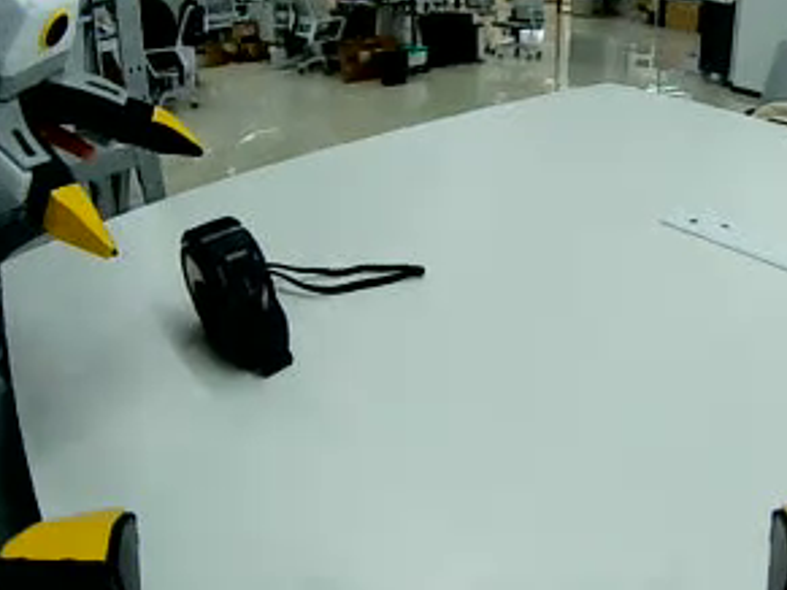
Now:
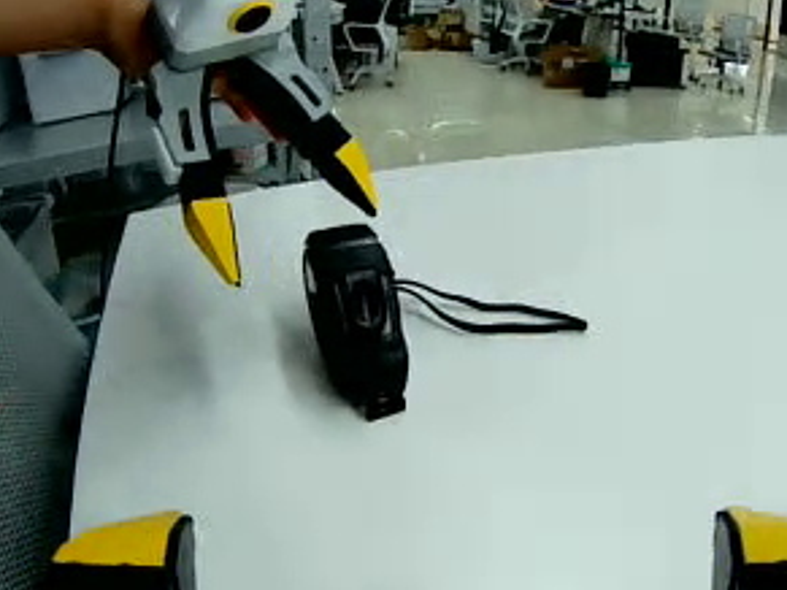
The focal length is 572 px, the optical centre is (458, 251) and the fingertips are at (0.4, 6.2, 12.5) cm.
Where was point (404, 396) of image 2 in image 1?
[290, 351]
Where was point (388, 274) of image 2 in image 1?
[257, 253]
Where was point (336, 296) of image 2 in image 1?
[220, 275]
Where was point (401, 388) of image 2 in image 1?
[286, 345]
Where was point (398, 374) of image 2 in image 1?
[281, 334]
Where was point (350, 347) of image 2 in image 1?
[236, 320]
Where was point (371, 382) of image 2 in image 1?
[261, 345]
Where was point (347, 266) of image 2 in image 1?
[224, 250]
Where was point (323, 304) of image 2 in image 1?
[207, 287]
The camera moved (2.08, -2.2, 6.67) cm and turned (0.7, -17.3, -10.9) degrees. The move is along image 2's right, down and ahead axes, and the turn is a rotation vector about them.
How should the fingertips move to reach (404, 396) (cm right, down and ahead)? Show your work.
In image 1: (290, 351)
Lens distortion: small
Corrected for the turn = (290, 351) rotated by (-0.7, 17.3, 10.9) degrees = (451, 337)
Parallax in y = 337 - 396 = -59 px
Pixels from centre = 337 - 251 = 86 px
Depth = (focal length × move down - pixels from centre × move ahead) / parallax = (572 × (-2.2) - 86 × 6.67) / (-59) = (-1258.4 - 573.62) / (-59) = -1832.02 / (-59) = 31.1 cm
Right of the camera ≈ -3.0 cm
Down from the camera ≈ 8.1 cm
From the fingertips = (right, down, depth) - fingertips = (-3.0, 8.1, 31.1) - (0.4, 6.2, 12.5) = (-3.4, 1.9, 18.6) cm
Would closing now pinch that exact spot? no
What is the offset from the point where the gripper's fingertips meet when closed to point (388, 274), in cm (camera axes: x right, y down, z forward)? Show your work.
In image 1: (257, 253)
Lens distortion: too large to triangulate
Depth by eye ≈ 30.9 cm
Right of the camera = (x - centre x) × depth / focal length = (388 - 458) × 30.9 / 572 = -3.8 cm
Down from the camera = (y - centre y) × depth / focal length = (274 - 251) × 30.9 / 572 = 1.2 cm
From the fingertips = (right, down, depth) - fingertips = (-3.8, 1.2, 30.9) - (0.4, 6.2, 12.5) = (-4.2, -5.0, 18.4) cm
Would closing now pinch that exact spot? no
